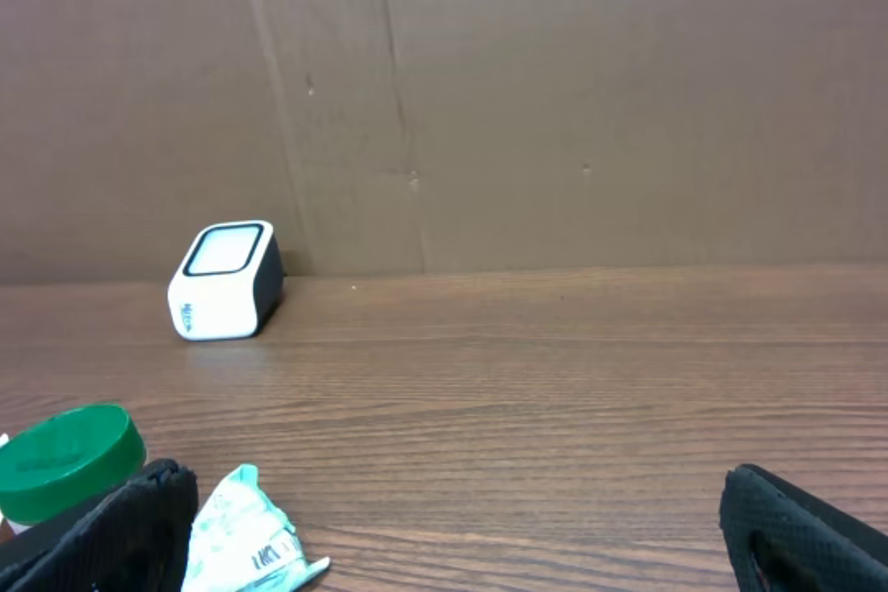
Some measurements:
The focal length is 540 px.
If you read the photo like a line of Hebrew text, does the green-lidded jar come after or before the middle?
after
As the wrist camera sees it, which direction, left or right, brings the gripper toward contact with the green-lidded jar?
left
